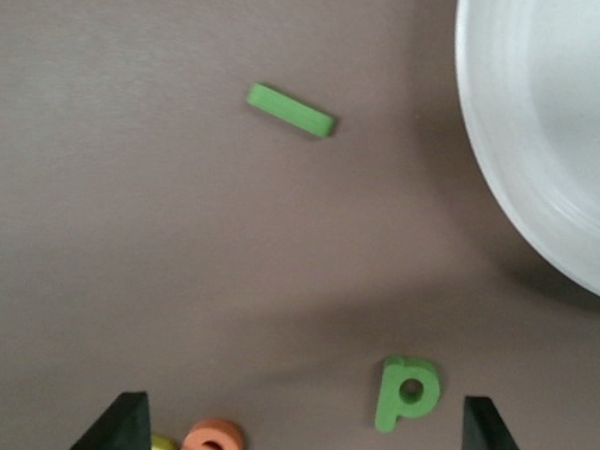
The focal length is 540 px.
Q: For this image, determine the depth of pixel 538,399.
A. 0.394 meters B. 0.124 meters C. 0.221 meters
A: C. 0.221 meters
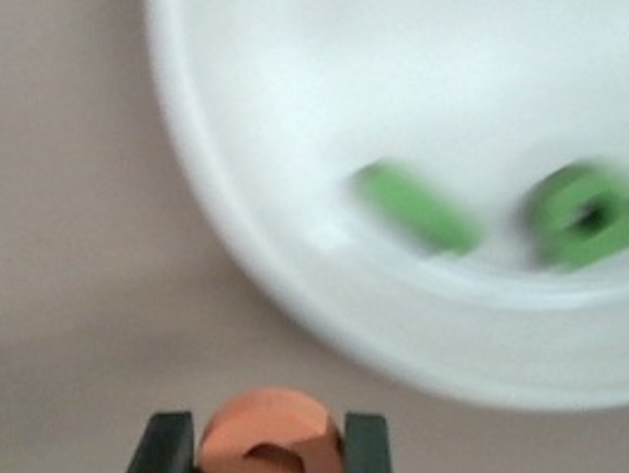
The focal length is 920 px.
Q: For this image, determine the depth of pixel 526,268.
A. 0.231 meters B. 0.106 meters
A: A. 0.231 meters
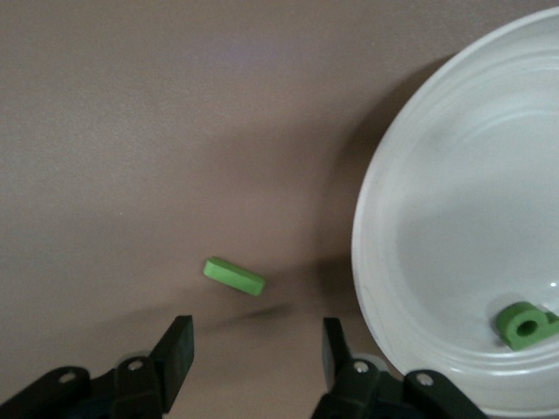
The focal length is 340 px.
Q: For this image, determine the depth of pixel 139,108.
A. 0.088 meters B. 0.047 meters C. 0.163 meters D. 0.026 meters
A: C. 0.163 meters
